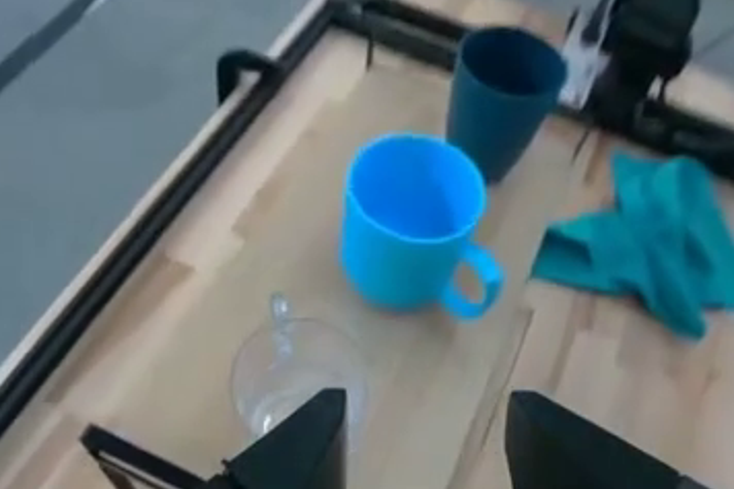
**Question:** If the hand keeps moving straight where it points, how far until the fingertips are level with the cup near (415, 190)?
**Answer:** ~0.362 metres

